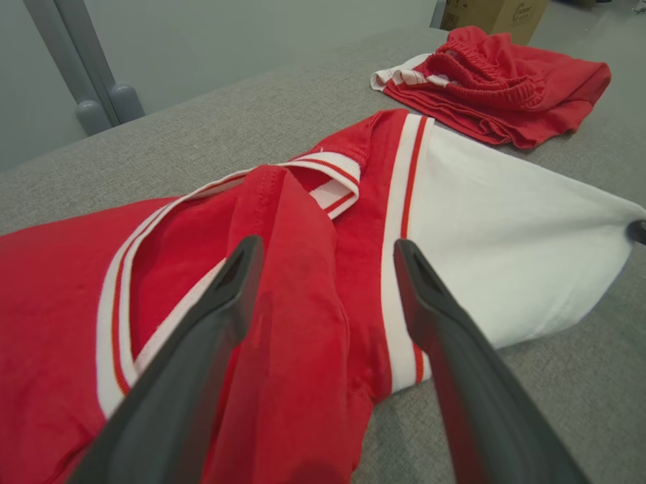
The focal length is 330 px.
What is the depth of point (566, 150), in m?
0.259
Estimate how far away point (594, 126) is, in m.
0.286
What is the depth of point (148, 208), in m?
0.177
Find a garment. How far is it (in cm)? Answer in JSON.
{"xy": [511, 93], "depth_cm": 23.4}
